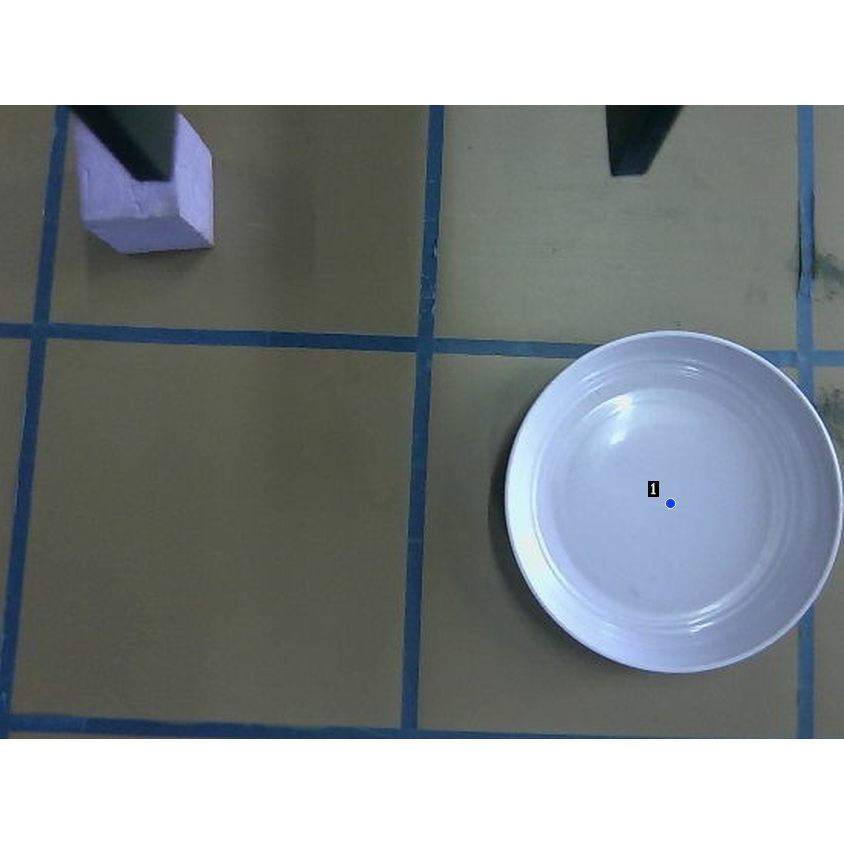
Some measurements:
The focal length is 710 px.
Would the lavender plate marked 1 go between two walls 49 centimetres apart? Yes.
